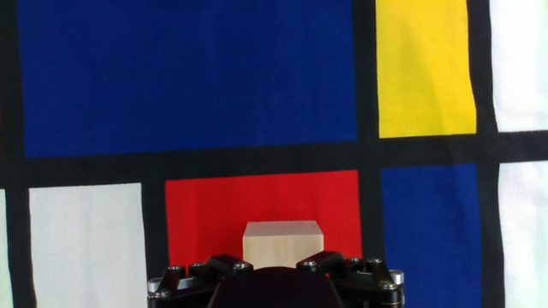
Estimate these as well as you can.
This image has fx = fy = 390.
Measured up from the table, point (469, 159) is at 0 cm.
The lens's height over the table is 35 cm.
